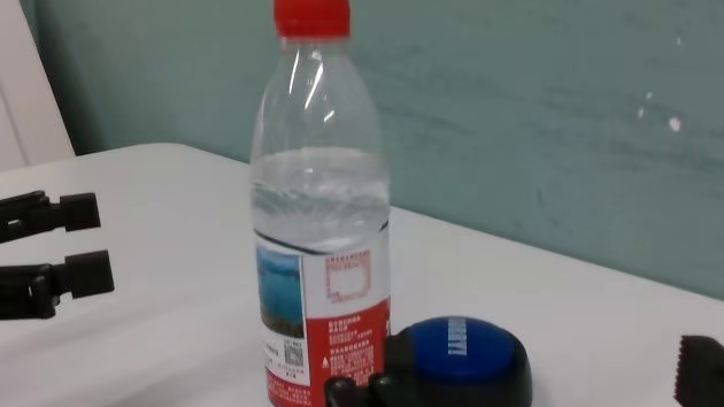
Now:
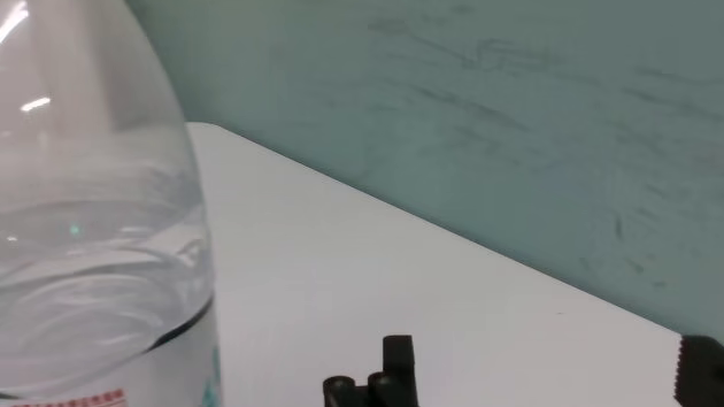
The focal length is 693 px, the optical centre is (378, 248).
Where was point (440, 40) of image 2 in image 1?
[398, 70]
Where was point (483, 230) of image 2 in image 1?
[438, 208]
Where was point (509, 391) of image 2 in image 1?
[486, 302]
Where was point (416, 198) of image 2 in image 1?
hidden
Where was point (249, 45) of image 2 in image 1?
[218, 76]
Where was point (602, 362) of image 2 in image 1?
[540, 281]
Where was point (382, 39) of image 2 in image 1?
hidden
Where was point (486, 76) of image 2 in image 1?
[436, 95]
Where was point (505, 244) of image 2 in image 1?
[456, 217]
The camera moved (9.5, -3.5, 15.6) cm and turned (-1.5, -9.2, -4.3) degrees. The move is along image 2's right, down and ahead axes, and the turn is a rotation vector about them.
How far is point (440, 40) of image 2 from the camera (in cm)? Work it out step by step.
Match in image 1: (398, 70)
Lens distortion: small
Without the rotation = (398, 70) rotated by (1.5, 9.2, 4.3) degrees = (526, 53)
Disparity in x = 526 - 440 = 86 px
Pixels from centre = 526 - 378 = 148 px
Depth = (focal length × move right - pixels from centre × move ahead) / disparity = (693 × 9.5 - 148 × 15.6) / 86 = (6583.5 - 2308.8) / 86 = 4274.7 / 86 = 49.7 cm
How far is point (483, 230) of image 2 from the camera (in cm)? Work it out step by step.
Match in image 1: (438, 208)
Lens distortion: small
Without the rotation = (438, 208) rotated by (1.5, 9.2, 4.3) degrees = (556, 197)
Disparity in x = 556 - 483 = 73 px
Pixels from centre = 556 - 378 = 178 px
Depth = (focal length × move right - pixels from centre × move ahead) / disparity = (693 × 9.5 - 178 × 15.6) / 73 = (6583.5 - 2776.8) / 73 = 3806.7 / 73 = 52.1 cm
